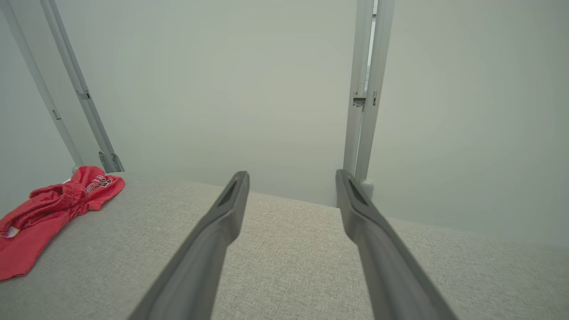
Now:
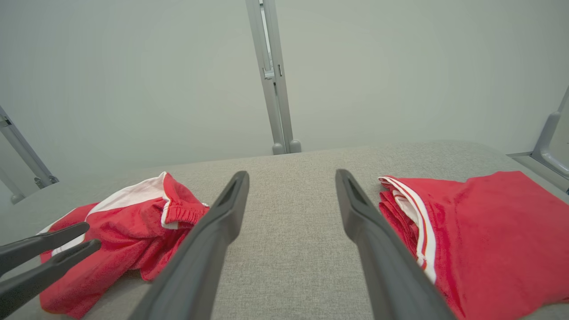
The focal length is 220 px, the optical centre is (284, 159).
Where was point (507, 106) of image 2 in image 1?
out of view
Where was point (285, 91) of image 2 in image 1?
[373, 123]
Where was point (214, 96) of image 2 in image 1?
[287, 112]
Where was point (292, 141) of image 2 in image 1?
[364, 181]
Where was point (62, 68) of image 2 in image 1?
[143, 54]
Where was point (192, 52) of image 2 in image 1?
[276, 59]
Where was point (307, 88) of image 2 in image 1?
[404, 125]
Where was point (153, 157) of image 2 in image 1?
[209, 160]
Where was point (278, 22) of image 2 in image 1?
[389, 40]
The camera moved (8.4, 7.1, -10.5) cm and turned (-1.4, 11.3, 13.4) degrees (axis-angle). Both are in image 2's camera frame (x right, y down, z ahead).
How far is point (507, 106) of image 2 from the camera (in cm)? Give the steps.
Match in image 1: out of view, so can't triangulate
Depth by eye ≈ 68.6 cm
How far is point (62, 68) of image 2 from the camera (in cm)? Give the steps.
Match in image 1: (143, 54)
Lens distortion: too large to triangulate
Depth by eye ≈ 65.2 cm
